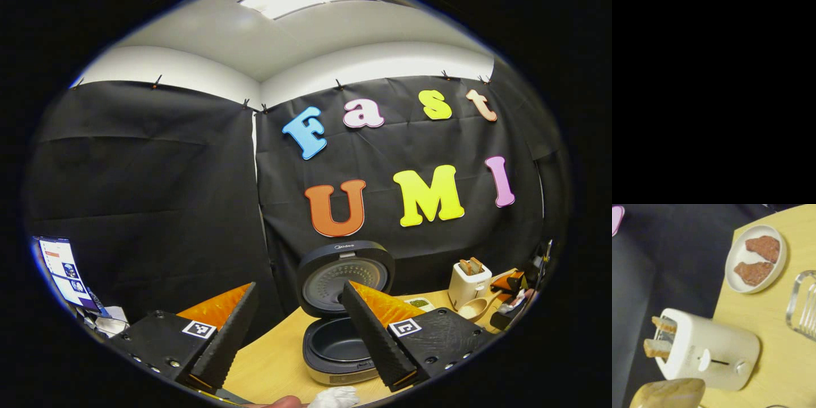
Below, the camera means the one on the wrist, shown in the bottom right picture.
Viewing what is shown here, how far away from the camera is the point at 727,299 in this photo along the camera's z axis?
1.877 ft

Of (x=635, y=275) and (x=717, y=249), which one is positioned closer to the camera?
(x=635, y=275)

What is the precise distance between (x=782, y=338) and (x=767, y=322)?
0.06 m

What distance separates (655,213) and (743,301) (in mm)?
474

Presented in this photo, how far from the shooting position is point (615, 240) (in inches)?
22.03

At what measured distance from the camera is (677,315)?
1.149ft

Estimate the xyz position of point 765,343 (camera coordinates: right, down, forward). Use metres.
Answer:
(0.108, 0.078, 0.373)

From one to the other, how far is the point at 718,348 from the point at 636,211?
62.1 cm

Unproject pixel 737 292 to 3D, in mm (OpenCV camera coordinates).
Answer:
(67, -44, 535)

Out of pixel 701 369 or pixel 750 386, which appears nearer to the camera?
pixel 701 369

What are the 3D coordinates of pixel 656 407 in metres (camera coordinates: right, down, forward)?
(-0.020, 0.045, 0.061)

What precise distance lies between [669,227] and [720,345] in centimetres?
53.7

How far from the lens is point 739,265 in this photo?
525 millimetres

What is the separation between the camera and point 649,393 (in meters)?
0.06

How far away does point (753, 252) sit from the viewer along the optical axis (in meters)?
0.49

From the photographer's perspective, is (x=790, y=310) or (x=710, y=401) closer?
(x=790, y=310)

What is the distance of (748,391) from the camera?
1.151 feet

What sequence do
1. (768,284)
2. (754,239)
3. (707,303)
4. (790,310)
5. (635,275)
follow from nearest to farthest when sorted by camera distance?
(790,310) < (768,284) < (754,239) < (635,275) < (707,303)

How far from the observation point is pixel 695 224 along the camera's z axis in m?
0.67

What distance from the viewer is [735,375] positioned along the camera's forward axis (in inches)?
12.70

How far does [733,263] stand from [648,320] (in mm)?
337

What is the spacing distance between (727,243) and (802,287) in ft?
1.47

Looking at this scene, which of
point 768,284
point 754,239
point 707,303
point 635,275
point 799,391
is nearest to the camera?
point 799,391
